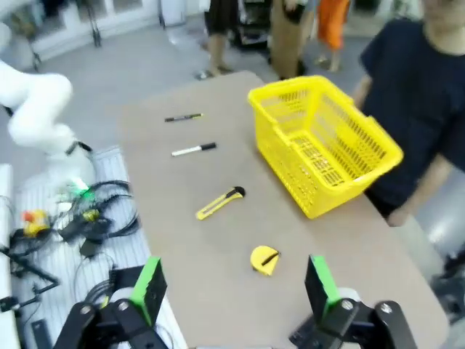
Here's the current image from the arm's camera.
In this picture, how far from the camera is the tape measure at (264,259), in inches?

The z-distance from the camera to the tape measure at (264,259) is 22.2 in.

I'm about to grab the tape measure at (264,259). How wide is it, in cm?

The span of the tape measure at (264,259) from edge to edge is 6.0 cm.

